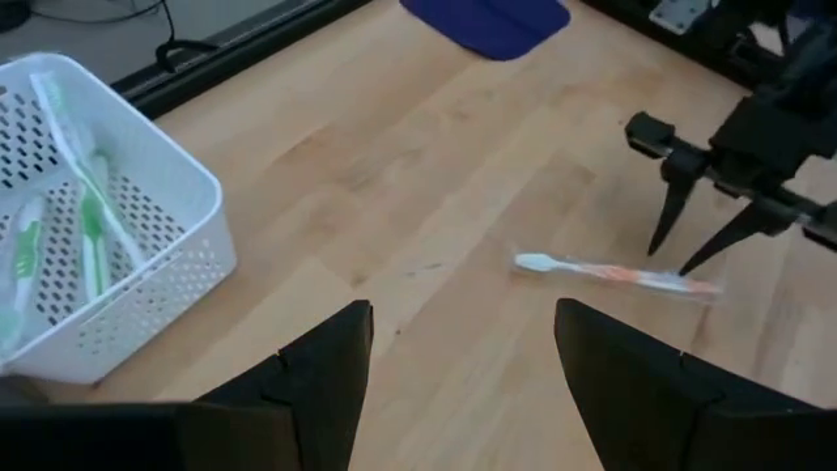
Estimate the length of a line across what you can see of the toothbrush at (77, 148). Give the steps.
Physical size ≈ 12.6 cm
Endpoints: (44, 73), (117, 239)
Apparent size = sqrt((117 - 44)^2 + (239 - 73)^2) = 181 px
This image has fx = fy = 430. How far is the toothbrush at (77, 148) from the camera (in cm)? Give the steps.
Distance from the camera = focal length * physical size / apparent size = 430 * 12.6 / 181 = 29.9 cm
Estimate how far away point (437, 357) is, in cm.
30.9
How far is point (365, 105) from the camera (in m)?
0.430
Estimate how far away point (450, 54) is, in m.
0.491
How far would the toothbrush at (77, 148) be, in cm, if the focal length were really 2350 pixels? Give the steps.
Distance from the camera = focal length * physical size / apparent size = 2350 * 12.6 / 181 = 163.6 cm
